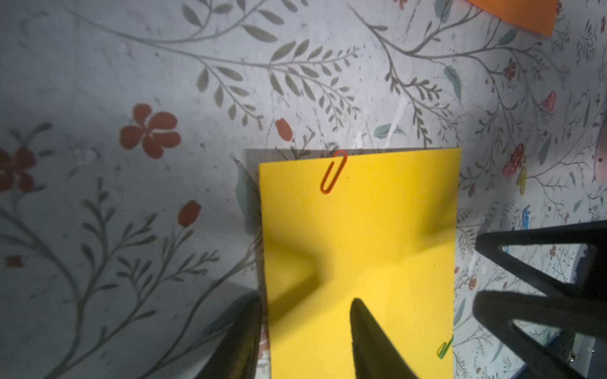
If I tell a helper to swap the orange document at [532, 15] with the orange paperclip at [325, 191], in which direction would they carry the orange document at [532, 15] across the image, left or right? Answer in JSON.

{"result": "left"}

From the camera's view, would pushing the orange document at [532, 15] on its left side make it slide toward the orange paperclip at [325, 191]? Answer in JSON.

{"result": "no"}

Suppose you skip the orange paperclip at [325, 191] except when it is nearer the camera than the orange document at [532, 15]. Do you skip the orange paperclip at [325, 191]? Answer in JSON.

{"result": "no"}

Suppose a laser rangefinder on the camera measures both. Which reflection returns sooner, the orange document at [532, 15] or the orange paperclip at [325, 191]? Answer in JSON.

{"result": "the orange paperclip"}

